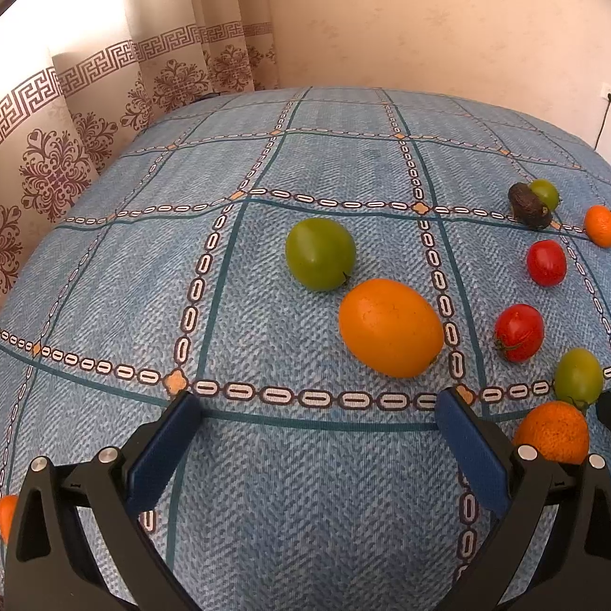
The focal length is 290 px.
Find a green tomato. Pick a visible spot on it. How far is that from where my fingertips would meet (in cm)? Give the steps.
Where the fingertips would meet: at (316, 384), depth ≈ 13.1 cm
Green tomato: at (320, 254), depth ≈ 12.3 cm
Forward = object depth - fingertip depth = 12.3 - 13.1 = -0.8 cm
Right of the fingertips ≈ 0.2 cm
Down from the fingertips ≈ -5.9 cm
Distance = sqrt(forward^2 + right^2 + down^2) = sqrt((-0.8)^2 + 0.2^2 + (-5.9)^2) = 6.0 cm
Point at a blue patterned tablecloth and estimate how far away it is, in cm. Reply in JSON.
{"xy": [272, 301], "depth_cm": 14.0}
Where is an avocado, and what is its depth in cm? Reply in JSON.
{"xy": [529, 205], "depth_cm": 15.3}
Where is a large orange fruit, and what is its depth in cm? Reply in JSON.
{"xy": [391, 327], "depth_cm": 10.0}
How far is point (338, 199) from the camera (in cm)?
18.5
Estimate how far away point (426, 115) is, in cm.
29.2
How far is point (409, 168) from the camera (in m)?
0.210
